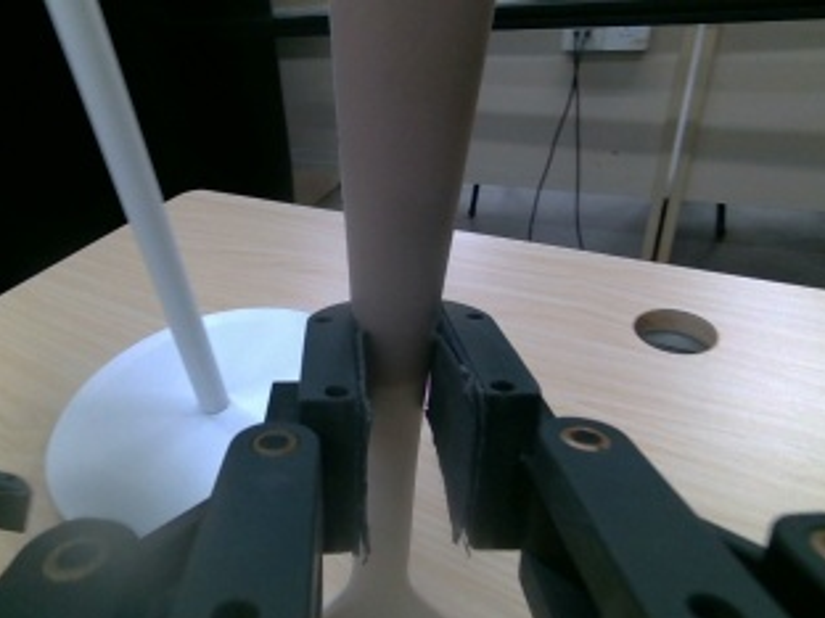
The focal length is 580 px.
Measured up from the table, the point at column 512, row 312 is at 0.0 centimetres.
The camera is 25.3 centimetres above the table.
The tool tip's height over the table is 18.3 centimetres.
